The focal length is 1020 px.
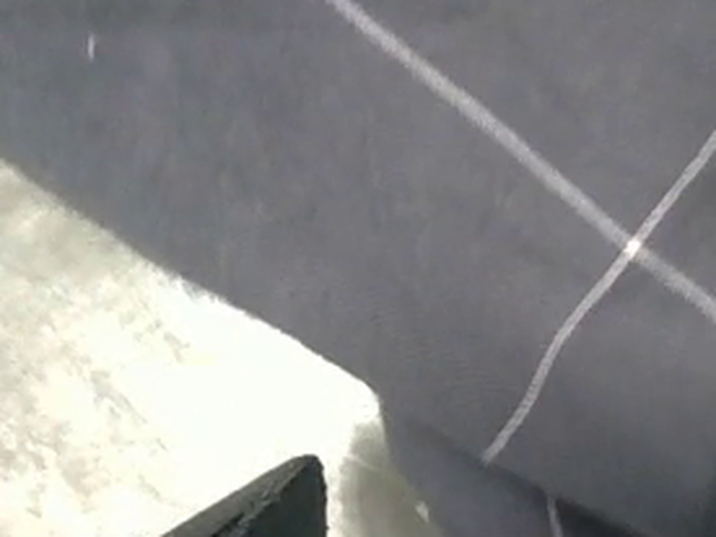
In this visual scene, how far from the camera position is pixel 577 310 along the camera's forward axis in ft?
0.493

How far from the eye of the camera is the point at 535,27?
159 mm

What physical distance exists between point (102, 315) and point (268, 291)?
0.029 meters

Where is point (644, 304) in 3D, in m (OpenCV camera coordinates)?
(0.043, 0.005, 0.149)

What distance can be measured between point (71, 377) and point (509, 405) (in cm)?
7.3

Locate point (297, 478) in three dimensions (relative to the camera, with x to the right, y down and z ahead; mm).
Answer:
(-8, 28, 137)

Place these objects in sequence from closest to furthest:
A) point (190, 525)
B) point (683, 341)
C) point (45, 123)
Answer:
point (190, 525) → point (683, 341) → point (45, 123)

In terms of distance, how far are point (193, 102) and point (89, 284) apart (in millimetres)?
34

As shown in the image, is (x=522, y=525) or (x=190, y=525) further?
(x=522, y=525)

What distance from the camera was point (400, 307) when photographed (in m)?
0.156

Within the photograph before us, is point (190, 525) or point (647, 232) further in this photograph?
point (647, 232)

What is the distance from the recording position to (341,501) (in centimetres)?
16.5

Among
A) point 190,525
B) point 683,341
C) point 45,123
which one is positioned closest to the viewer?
point 190,525

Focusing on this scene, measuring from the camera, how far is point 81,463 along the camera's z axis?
0.175 m

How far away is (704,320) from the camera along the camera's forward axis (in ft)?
0.484

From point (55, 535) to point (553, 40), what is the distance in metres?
0.114

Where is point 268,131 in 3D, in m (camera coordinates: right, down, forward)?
(-0.013, -0.021, 0.167)

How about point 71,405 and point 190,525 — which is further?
point 71,405

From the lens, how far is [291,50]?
16.7 cm

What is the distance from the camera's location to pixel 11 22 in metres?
0.164

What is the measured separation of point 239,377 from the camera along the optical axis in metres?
0.169

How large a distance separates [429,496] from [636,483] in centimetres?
3.3
